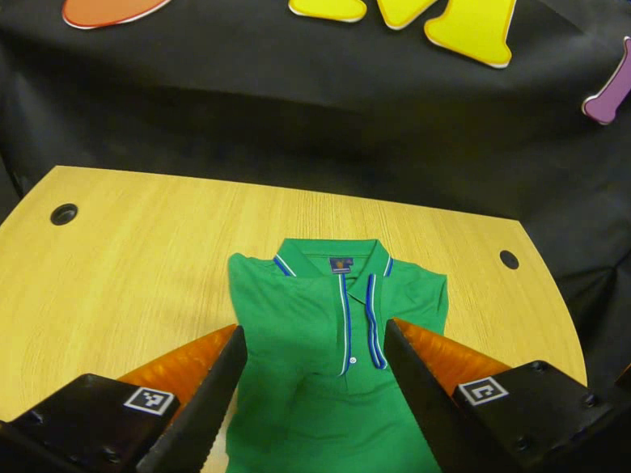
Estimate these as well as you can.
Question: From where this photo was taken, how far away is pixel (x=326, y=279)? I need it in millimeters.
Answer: around 326 mm

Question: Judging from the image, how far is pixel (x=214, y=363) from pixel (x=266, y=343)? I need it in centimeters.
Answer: around 16.7 cm

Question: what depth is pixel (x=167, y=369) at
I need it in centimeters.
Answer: around 9.3 cm

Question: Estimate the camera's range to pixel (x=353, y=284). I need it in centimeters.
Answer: around 33.1 cm

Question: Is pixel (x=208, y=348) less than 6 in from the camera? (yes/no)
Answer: yes

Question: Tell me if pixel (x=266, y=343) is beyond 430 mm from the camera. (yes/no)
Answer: no

